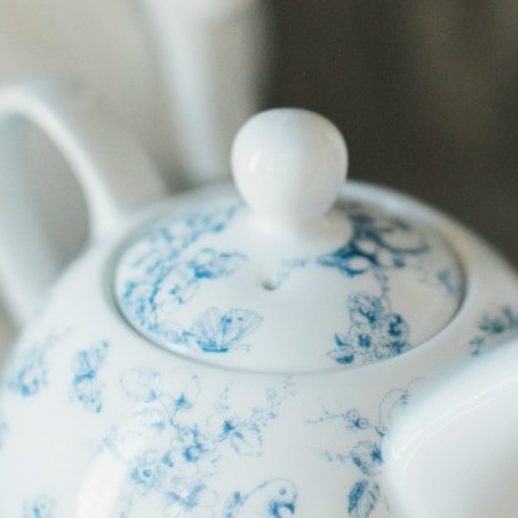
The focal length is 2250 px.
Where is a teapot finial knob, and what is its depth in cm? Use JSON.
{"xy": [290, 167], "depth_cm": 51.8}
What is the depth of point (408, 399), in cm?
50.9
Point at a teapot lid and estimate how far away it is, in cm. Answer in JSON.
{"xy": [290, 262], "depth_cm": 53.2}
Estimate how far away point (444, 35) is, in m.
0.80
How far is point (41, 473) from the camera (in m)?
0.52
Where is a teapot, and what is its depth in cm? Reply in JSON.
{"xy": [283, 459], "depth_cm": 49.7}
